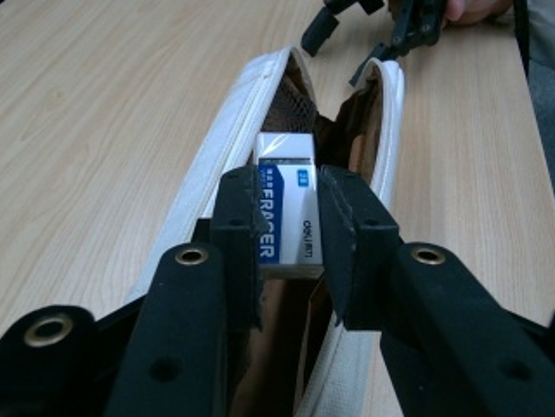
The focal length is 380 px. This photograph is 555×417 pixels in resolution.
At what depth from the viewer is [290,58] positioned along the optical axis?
0.744 feet

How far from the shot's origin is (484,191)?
0.270m

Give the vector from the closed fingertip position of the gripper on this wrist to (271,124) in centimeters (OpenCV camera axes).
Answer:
(-0.9, -5.2, 9.1)

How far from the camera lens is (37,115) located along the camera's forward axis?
0.332 meters

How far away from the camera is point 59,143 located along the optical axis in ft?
1.012

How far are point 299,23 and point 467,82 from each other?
18.7cm

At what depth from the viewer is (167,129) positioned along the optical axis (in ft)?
1.039

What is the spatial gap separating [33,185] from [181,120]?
0.417 feet

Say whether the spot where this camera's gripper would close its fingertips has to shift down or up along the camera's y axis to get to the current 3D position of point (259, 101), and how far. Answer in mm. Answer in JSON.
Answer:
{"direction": "up", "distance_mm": 57}

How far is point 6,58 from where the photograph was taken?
1.275ft

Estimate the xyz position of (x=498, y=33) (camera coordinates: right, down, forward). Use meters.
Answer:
(0.225, -0.178, 0.389)

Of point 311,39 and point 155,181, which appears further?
point 311,39

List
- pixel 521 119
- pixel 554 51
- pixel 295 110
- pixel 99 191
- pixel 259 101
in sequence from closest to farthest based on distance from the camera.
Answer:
pixel 259 101, pixel 295 110, pixel 99 191, pixel 521 119, pixel 554 51

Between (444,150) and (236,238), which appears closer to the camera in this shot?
(236,238)

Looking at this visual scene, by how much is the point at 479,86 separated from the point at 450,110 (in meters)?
0.047

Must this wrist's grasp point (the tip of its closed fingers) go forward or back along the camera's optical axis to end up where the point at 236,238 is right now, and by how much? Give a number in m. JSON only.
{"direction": "back", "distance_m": 0.039}

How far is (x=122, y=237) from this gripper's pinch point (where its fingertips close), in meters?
0.180

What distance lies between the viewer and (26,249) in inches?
9.77

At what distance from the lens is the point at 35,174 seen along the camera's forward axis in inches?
11.37

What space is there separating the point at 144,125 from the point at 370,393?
0.865 ft

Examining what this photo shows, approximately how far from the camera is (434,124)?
0.313 meters

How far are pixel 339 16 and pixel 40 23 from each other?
0.351m

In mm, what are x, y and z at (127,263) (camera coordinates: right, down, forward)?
(-98, 36, 241)

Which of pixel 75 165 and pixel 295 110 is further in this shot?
pixel 75 165

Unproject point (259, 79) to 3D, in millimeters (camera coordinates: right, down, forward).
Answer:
(-9, -65, 188)

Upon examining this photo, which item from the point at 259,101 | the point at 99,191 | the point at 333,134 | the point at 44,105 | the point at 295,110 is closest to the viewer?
the point at 259,101

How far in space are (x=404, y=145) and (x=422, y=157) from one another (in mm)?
17
